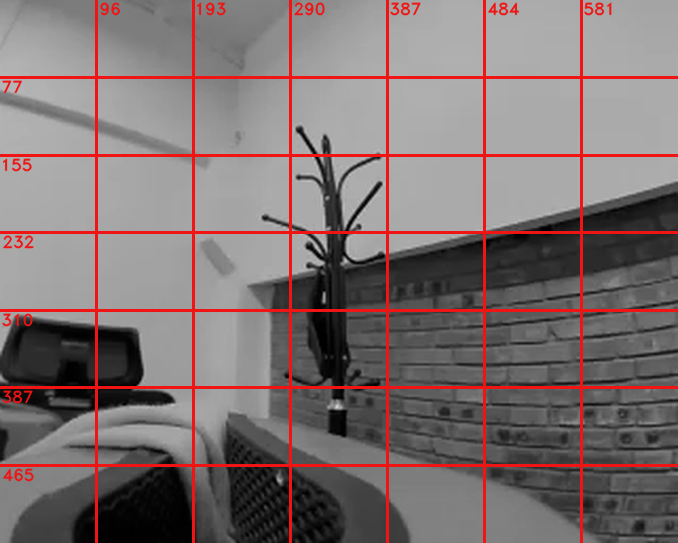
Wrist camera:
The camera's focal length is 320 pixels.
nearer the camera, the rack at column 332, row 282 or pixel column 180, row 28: The rack at column 332, row 282.
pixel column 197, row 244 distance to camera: 1.5 m.
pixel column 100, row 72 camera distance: 1.1 m.
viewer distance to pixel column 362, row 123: 1.2 m.
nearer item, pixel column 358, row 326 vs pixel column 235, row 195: Pixel column 358, row 326.
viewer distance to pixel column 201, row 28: 1.6 m.
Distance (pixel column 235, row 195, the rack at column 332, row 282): 1.1 m.
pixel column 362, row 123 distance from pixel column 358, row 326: 0.8 m.
